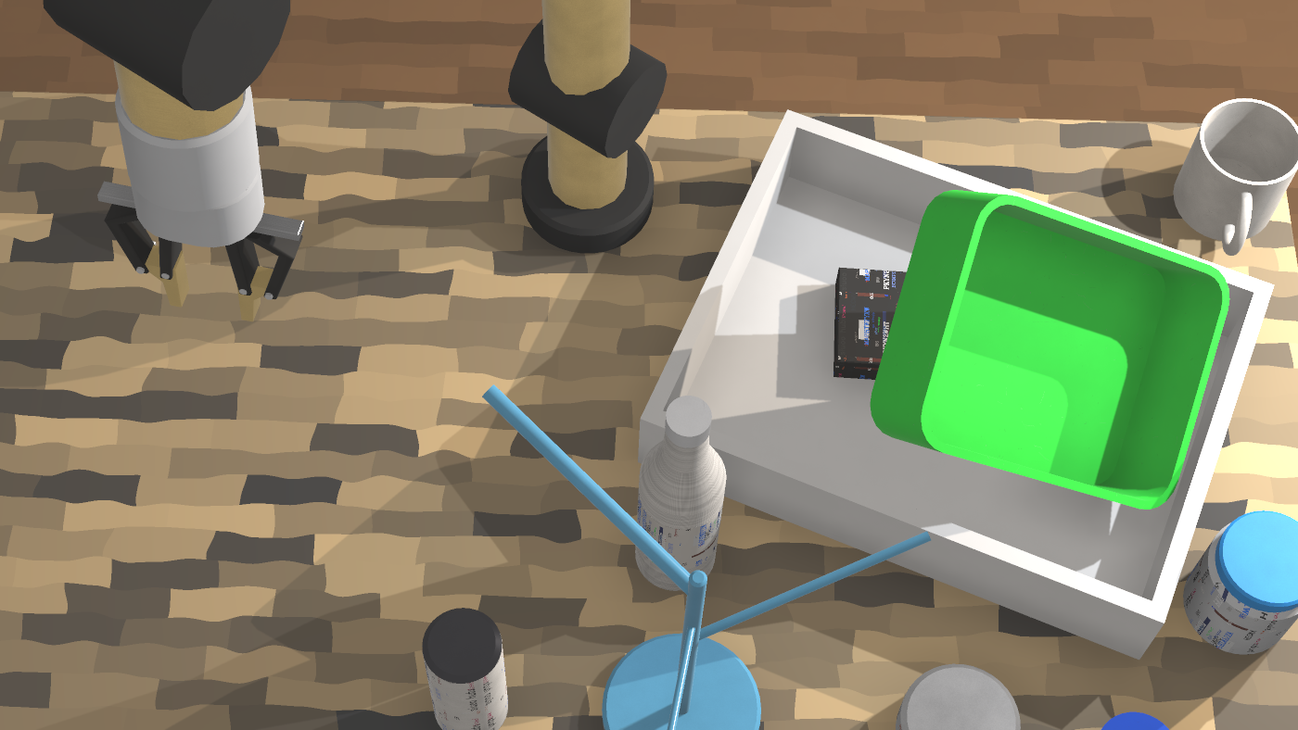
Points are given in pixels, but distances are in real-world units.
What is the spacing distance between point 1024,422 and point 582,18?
44.5cm

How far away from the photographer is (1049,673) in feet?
5.02

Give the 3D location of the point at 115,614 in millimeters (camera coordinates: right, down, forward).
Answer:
(-390, 183, 1531)

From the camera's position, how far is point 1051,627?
1.55 m

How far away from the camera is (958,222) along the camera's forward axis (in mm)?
1456

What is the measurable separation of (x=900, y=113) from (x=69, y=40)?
3.679 ft

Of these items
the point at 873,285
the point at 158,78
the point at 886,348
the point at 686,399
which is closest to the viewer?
the point at 158,78

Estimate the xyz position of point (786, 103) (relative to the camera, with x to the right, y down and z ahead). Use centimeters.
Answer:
(18.4, -35.1, 280.3)

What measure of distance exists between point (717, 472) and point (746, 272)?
0.29 m

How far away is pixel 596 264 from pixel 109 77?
133.7cm

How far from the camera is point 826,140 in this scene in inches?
65.22

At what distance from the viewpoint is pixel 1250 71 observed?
284.8 centimetres

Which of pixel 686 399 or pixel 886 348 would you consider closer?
pixel 686 399

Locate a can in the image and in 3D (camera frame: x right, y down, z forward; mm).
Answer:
[465,671], at (-120, 202, 1377)

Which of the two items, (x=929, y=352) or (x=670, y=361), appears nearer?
(x=929, y=352)

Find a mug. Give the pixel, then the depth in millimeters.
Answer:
[1244,154], 1728 millimeters

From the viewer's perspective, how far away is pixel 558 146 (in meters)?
1.60

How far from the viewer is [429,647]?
1.39 m

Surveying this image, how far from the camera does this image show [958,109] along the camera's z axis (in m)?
2.81
